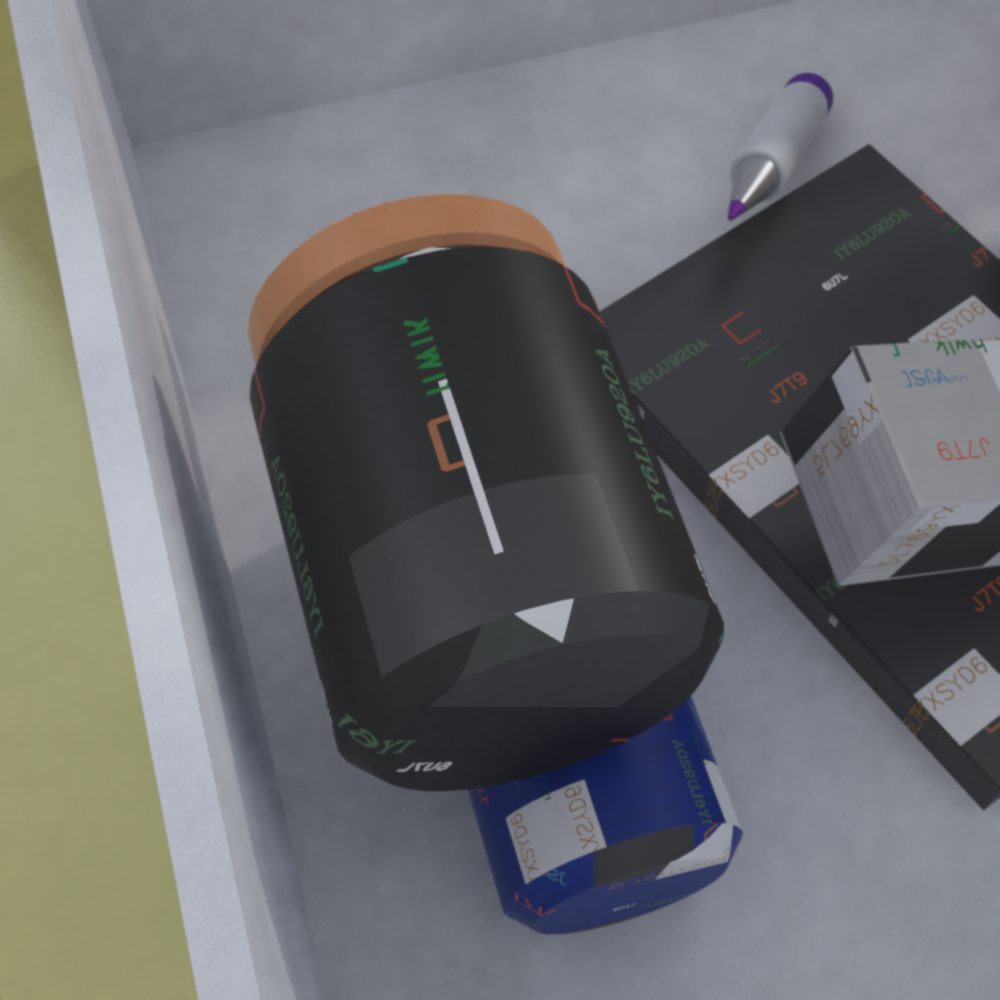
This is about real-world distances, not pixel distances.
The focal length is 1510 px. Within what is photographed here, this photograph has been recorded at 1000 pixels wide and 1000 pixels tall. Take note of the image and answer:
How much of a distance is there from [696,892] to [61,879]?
0.550 feet

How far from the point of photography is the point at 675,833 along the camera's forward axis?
0.343m

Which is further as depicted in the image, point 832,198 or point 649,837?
point 832,198

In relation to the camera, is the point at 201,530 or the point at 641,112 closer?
the point at 201,530

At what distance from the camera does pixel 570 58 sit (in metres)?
0.536

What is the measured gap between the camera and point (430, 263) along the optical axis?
1.033 ft

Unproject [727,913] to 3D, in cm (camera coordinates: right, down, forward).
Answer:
(5.9, 10.8, 39.2)

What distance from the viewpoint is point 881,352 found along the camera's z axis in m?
0.364

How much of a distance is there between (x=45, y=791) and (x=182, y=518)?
0.138 meters

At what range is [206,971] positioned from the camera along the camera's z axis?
22.3cm

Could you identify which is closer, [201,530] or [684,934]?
[201,530]

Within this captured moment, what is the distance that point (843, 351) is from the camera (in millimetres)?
457

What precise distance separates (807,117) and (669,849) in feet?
0.849

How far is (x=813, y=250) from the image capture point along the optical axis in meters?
0.476

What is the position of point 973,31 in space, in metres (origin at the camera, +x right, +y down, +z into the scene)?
(0.170, -0.168, 0.542)

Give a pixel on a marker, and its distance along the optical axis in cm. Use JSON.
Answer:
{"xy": [779, 142], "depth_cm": 47.2}

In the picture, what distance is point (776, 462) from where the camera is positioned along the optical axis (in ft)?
1.440

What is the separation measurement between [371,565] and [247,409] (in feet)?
0.615
